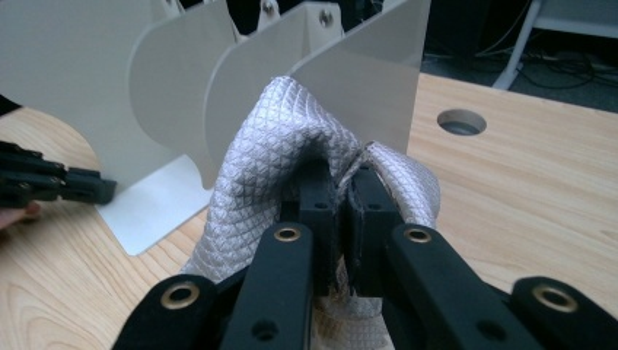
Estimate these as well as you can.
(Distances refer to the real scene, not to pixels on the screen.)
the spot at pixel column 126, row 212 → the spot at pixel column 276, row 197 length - 25.8 centimeters
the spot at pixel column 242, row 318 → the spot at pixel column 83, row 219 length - 31.6 centimeters
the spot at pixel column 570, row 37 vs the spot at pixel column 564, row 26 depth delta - 27.0 centimeters
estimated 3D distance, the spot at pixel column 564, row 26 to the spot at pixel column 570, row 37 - 37.5 centimeters
